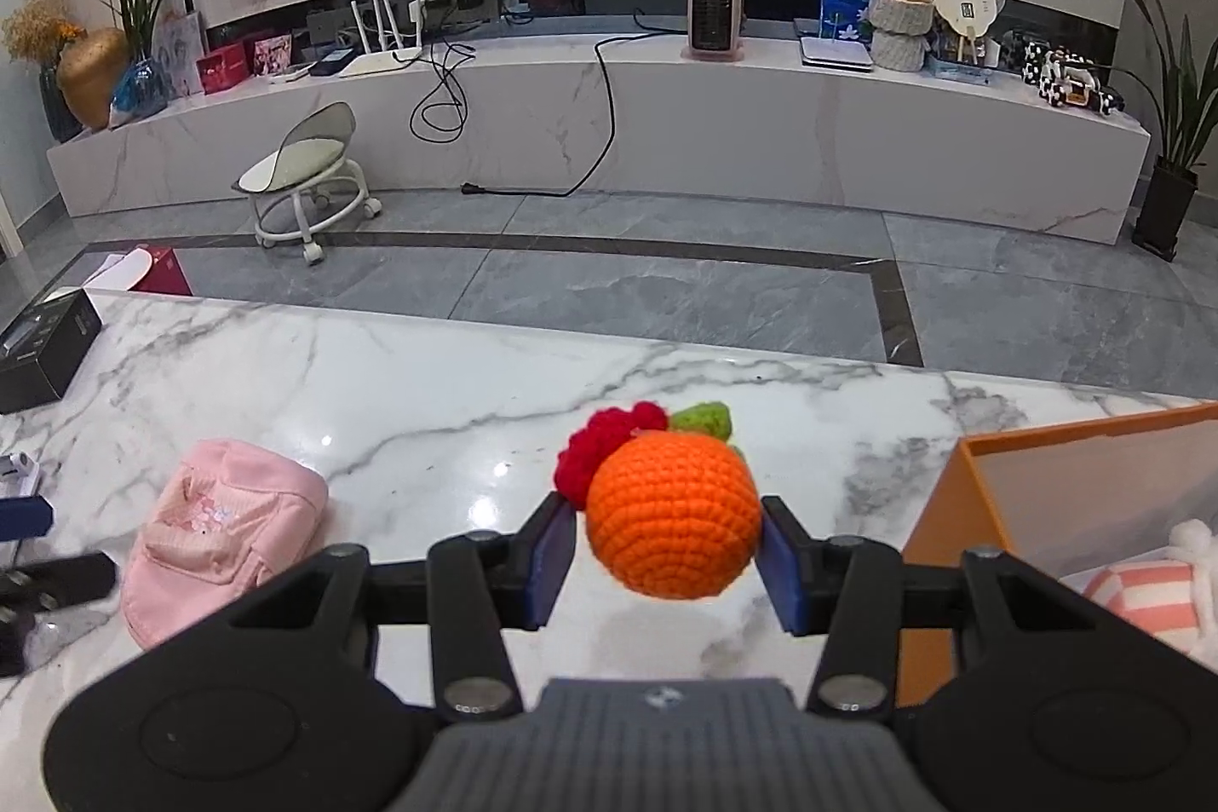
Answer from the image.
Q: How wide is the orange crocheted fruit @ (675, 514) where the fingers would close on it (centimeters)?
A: It measures about 3.5 cm.
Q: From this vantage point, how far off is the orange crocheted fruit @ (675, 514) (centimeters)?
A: Depth: 11.9 cm.
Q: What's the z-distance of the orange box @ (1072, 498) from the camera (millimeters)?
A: About 195 mm.
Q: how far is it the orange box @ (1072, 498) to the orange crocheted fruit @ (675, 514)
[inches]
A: Best guess: 6.6 in.
